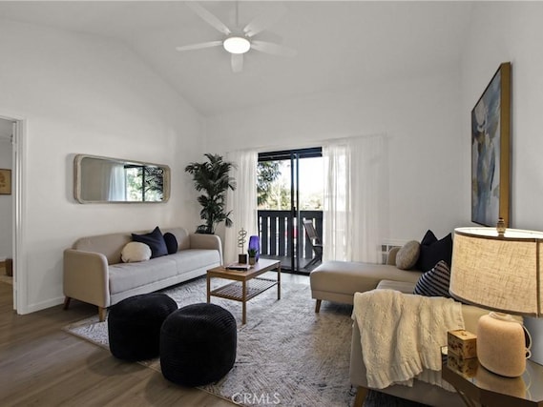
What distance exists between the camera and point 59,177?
10.7 feet

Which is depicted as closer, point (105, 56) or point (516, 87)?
point (516, 87)

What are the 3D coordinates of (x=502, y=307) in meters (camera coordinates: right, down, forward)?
(0.79, 0.36, 1.03)

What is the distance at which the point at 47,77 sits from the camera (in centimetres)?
313

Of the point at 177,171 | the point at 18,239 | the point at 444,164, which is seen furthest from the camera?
the point at 177,171

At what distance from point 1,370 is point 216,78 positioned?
407 centimetres

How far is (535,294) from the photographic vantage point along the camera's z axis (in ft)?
3.25

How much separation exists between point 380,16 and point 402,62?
76cm

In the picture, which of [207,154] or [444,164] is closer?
[444,164]

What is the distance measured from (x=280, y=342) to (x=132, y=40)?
425 cm

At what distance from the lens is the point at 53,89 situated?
10.5ft

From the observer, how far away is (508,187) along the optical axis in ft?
5.89

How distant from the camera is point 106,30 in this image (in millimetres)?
3527

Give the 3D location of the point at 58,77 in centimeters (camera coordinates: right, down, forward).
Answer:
(-248, -146, 324)

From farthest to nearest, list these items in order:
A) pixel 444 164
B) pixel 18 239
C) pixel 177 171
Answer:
pixel 177 171 > pixel 444 164 > pixel 18 239

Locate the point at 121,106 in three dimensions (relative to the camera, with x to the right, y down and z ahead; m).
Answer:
(-2.11, -1.37, 3.95)

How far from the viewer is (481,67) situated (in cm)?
252

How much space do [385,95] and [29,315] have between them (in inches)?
195

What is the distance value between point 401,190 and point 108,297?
12.1ft

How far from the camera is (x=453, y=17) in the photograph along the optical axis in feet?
9.63

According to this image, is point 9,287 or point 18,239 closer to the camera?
point 18,239

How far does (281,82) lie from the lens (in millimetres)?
4249

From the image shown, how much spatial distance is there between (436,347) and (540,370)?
0.37 m
